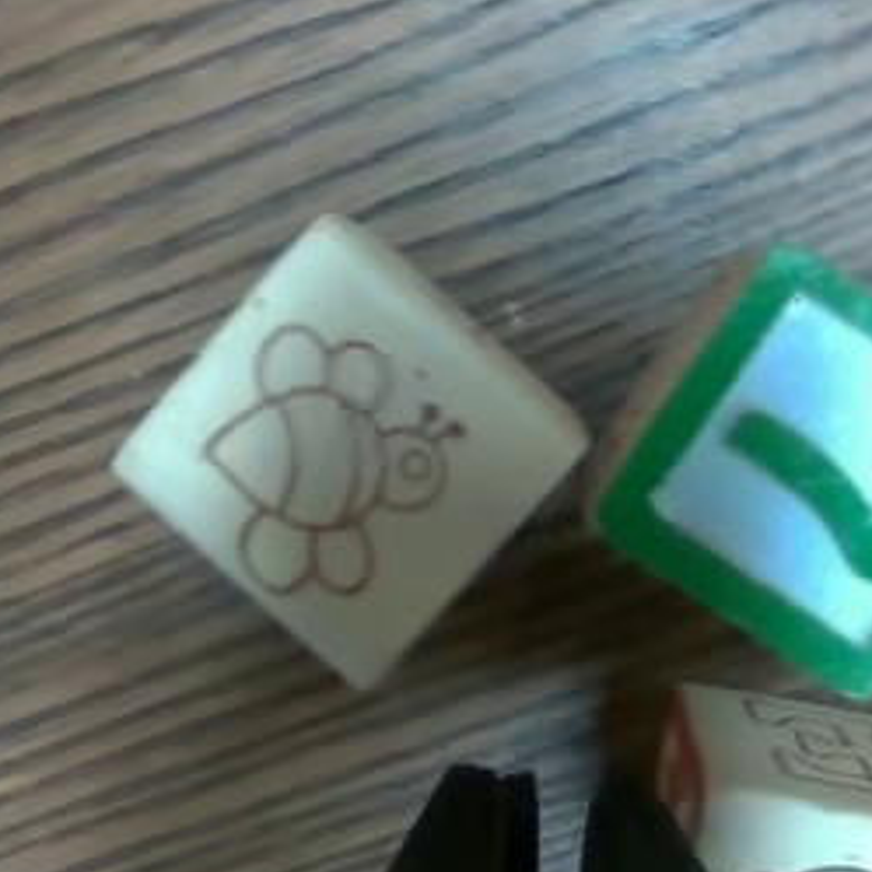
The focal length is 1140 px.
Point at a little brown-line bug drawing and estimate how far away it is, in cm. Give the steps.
Pixel: (348, 450)
Opposite edges: (243, 553), (393, 368)
Apparent size = √((393 - 243)² + (553 - 368)²) = 238 px
Real size ≈ 2.1 cm
Depth = focal length × real size / apparent size = 1140 × 2.1 / 238 = 10.1 cm
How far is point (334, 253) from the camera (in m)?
0.096
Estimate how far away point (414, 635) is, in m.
0.098
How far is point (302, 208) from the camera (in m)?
0.125
